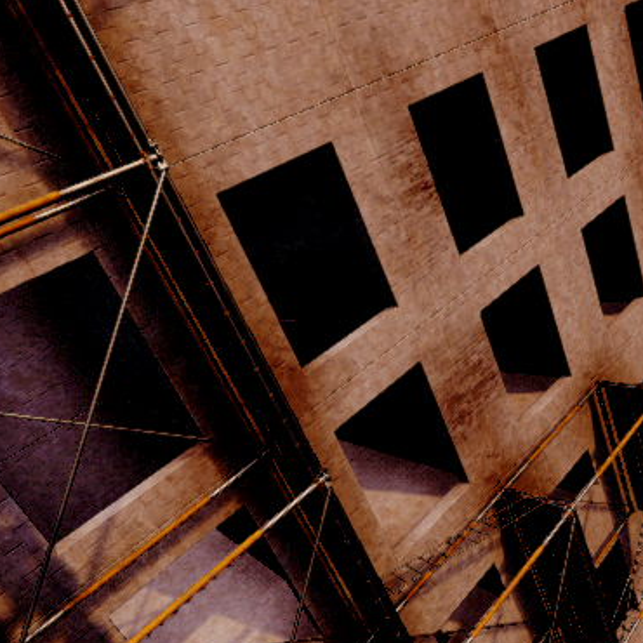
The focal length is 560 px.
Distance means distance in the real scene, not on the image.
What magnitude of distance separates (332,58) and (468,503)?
328 inches

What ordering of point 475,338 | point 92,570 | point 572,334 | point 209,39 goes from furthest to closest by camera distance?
point 572,334 → point 475,338 → point 209,39 → point 92,570

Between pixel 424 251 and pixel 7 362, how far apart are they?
10.1 metres

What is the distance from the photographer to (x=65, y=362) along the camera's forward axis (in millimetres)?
14159

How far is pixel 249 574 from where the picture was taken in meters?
11.8

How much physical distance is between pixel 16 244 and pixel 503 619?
11.4 metres

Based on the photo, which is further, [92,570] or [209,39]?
[209,39]

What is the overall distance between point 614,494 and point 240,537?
9.62 meters

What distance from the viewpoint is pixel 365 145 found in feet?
30.3

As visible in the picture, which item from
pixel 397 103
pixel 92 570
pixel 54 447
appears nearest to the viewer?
pixel 92 570

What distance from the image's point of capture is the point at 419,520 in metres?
11.0

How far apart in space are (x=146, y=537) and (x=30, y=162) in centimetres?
475

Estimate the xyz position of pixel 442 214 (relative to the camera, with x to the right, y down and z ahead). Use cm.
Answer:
(224, -192, 1023)

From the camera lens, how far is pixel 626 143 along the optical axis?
13826mm

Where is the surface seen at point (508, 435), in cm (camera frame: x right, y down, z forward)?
(396, 242, 1138)

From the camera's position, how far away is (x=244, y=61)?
8.05m

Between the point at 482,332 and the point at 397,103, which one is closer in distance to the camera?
the point at 397,103

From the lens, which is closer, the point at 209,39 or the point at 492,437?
the point at 209,39

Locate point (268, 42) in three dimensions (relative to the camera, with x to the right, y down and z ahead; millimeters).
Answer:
(-722, -3923, 8267)

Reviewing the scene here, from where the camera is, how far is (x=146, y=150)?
561 cm

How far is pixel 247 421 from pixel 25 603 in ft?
11.0

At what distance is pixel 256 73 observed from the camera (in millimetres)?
8158

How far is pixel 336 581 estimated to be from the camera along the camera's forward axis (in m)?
8.62
